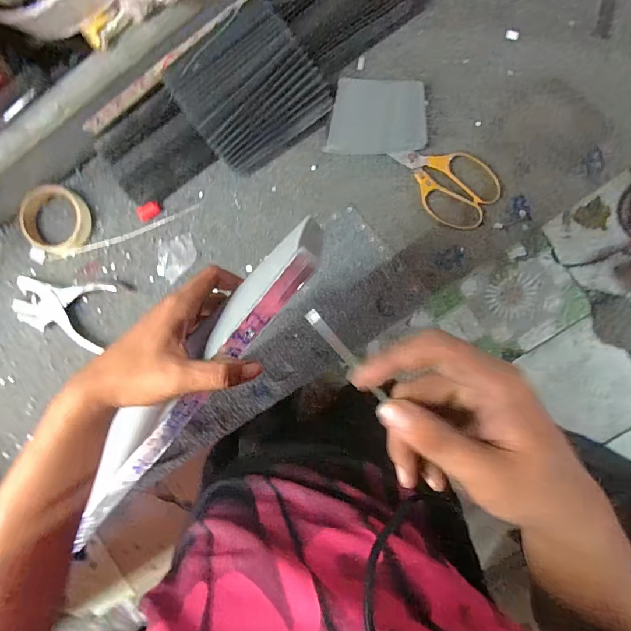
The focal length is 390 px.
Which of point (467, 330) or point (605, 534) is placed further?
point (467, 330)

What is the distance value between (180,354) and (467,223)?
388mm

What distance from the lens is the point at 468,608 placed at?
234 mm

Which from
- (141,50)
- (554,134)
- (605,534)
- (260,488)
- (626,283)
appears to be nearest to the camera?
(605,534)

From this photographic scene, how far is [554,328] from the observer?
137.1cm

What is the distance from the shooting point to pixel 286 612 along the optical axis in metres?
0.221

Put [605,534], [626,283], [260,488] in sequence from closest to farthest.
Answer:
[605,534] → [260,488] → [626,283]

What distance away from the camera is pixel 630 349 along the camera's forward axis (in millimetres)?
1392

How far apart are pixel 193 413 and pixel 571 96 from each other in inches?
24.65

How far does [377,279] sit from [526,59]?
319mm

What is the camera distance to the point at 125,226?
0.532 m

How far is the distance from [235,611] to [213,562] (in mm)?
52

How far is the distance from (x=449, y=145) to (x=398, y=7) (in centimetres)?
17.7

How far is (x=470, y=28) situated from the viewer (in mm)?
515

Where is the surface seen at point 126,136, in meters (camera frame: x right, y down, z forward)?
(-0.235, -0.221, 0.496)

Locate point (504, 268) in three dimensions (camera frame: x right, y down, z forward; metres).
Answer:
(0.645, -0.155, 1.391)

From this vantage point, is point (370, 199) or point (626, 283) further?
point (626, 283)

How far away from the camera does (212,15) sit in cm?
47.1

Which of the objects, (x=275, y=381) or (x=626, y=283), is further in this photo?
(x=626, y=283)

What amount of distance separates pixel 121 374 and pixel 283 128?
0.370 meters

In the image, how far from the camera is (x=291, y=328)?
0.527 metres

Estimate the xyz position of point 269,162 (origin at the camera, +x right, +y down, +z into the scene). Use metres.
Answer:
(-0.061, -0.199, 0.527)

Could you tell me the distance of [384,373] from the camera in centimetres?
22.4
